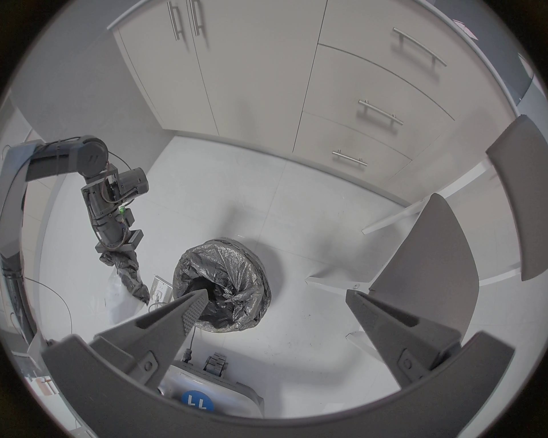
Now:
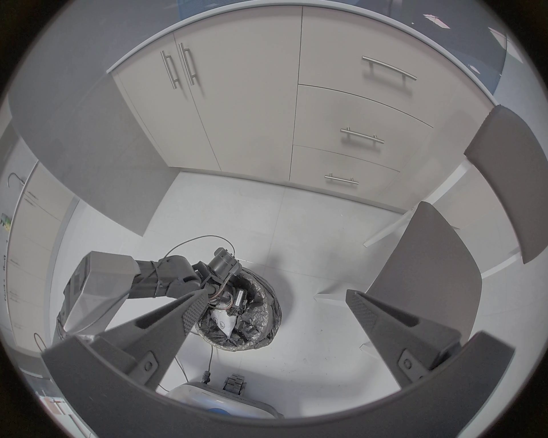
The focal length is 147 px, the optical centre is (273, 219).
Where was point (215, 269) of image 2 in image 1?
moved
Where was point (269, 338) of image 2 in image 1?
[256, 320]
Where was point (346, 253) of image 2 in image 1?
[344, 237]
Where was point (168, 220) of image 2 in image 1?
[157, 186]
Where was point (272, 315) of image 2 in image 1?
[261, 297]
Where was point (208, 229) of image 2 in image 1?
[200, 197]
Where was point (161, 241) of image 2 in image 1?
[148, 209]
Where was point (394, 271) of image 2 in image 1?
[406, 262]
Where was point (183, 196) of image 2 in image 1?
[176, 161]
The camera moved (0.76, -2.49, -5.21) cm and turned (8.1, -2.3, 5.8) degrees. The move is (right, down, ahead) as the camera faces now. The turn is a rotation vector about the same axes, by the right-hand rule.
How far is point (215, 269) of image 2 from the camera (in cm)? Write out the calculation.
Match in image 1: it moved, so can't triangulate
Depth by eye ≈ 29.6 cm
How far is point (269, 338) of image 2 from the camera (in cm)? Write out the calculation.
Match in image 1: (256, 320)
Lens distortion: too large to triangulate
Depth by eye ≈ 35.6 cm
